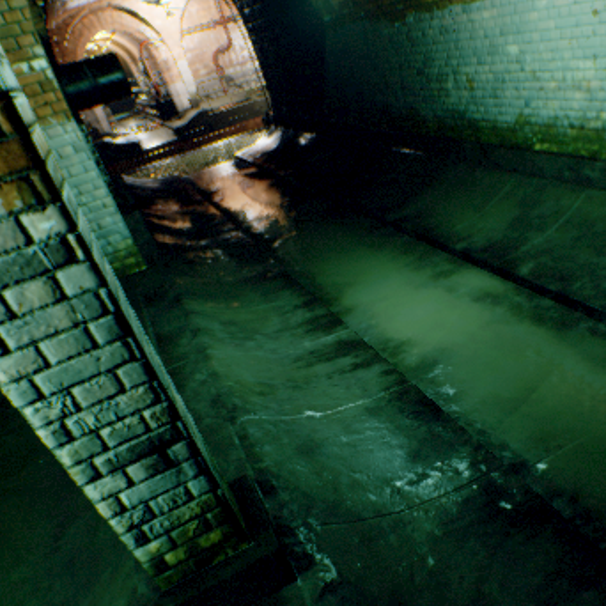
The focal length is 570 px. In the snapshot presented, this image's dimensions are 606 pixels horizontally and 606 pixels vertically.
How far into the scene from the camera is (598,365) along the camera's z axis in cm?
390

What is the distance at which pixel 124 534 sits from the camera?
90.3 inches

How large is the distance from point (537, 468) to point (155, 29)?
29883 millimetres

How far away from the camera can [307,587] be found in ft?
8.02

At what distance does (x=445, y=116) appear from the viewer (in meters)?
8.48

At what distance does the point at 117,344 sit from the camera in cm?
207

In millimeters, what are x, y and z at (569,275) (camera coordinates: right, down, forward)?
(2452, -256, 4981)

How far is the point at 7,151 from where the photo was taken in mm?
1824

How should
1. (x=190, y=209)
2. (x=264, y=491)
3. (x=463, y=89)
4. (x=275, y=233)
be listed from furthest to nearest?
(x=190, y=209), (x=275, y=233), (x=463, y=89), (x=264, y=491)

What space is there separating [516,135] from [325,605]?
632cm

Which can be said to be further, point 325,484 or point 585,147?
point 585,147

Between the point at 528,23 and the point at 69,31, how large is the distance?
25637mm

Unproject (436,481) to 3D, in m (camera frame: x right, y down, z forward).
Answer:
(0.80, 1.07, 3.20)

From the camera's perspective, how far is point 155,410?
2.18 metres

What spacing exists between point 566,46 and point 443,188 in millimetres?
2551

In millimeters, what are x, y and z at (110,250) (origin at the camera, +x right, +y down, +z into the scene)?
(-2035, -497, 6898)

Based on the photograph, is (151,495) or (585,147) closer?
(151,495)

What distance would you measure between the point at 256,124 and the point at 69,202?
28393mm

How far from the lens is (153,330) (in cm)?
594

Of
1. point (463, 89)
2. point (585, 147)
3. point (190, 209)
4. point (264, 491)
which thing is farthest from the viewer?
point (190, 209)

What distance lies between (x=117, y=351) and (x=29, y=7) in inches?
202

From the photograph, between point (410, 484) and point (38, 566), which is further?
point (38, 566)

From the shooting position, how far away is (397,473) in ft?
10.9
